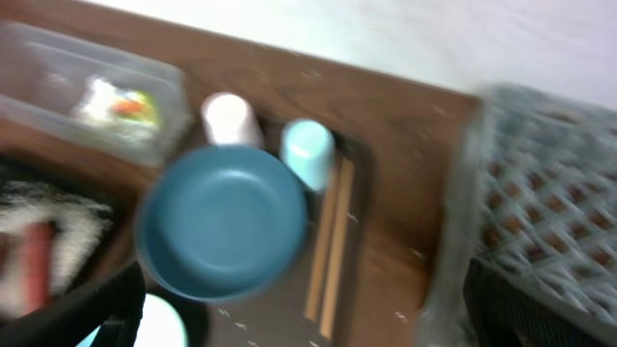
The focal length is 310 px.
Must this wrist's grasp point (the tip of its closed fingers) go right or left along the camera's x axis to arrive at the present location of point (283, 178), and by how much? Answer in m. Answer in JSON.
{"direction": "left", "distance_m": 0.028}

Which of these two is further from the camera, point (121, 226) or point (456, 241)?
point (121, 226)

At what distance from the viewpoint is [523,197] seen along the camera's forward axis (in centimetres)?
43.4

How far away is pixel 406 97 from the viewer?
544 millimetres

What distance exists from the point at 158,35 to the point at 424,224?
60.3 cm

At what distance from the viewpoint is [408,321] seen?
374 mm

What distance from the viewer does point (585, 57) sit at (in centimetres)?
43.6

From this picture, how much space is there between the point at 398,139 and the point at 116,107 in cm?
41.4

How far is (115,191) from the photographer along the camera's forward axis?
17.74 inches

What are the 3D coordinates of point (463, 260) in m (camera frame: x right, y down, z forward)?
(0.165, 0.093, 0.326)

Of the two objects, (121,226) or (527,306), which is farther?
(121,226)

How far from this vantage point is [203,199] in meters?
0.440

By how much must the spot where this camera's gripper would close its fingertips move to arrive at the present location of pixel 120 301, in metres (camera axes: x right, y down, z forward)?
(-0.048, -0.002, -0.015)

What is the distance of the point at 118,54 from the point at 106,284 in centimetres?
47.6

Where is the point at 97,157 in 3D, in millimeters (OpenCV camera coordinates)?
(-321, -22, 479)

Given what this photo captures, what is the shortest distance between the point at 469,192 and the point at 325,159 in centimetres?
17.9

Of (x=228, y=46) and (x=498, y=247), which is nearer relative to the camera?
(x=498, y=247)

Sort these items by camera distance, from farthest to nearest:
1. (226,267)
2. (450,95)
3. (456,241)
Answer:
1. (450,95)
2. (226,267)
3. (456,241)

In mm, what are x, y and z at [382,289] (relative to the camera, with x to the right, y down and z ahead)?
(96, 147, 391)

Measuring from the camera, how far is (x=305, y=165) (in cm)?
39.5

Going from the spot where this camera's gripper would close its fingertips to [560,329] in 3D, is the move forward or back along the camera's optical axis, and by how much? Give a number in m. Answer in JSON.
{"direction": "back", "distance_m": 0.031}

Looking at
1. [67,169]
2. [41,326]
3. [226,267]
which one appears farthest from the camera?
[67,169]

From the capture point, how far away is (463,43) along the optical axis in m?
0.478

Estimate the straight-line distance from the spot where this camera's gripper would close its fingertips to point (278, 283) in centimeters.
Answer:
31.8

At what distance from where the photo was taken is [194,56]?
589mm

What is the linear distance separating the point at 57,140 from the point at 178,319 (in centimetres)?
36.5

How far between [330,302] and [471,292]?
311 millimetres
